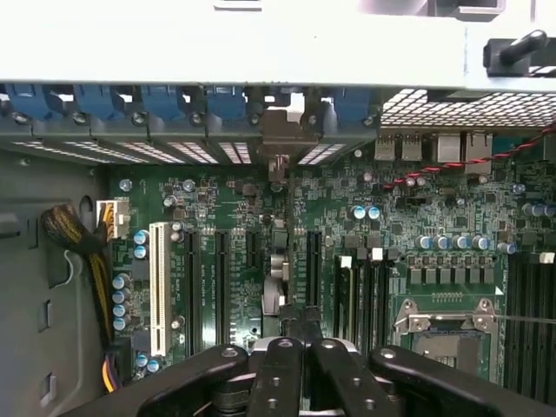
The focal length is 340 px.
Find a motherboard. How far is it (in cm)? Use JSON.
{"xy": [402, 265], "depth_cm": 23.6}
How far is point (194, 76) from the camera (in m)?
0.080
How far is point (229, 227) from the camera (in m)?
0.230
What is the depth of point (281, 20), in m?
0.080
